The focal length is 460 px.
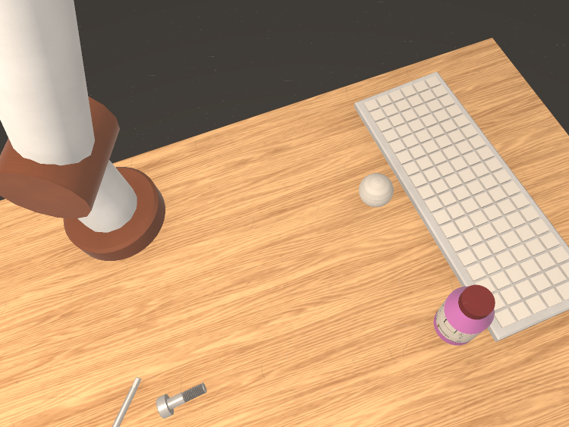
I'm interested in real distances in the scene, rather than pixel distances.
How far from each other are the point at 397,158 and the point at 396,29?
111.3cm

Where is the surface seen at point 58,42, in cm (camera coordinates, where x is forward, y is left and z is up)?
(31.1, 15.2, 11.5)

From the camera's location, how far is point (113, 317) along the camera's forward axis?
561 mm

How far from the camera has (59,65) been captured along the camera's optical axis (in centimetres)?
32.8

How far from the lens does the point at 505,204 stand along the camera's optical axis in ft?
1.815

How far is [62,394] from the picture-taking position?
0.527 metres

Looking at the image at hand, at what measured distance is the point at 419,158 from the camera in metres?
0.598

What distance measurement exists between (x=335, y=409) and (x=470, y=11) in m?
1.494

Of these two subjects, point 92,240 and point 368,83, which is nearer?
point 92,240

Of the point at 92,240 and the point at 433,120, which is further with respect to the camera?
the point at 433,120

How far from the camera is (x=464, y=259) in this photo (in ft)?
1.735

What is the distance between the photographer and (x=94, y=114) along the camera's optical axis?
1.551ft

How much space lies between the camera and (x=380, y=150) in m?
0.623

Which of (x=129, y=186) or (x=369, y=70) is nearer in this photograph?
(x=129, y=186)

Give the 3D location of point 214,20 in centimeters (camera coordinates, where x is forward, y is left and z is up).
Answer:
(165.8, 25.2, 69.6)

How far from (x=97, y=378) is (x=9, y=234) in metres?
0.247

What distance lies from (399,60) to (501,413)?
1.241 m
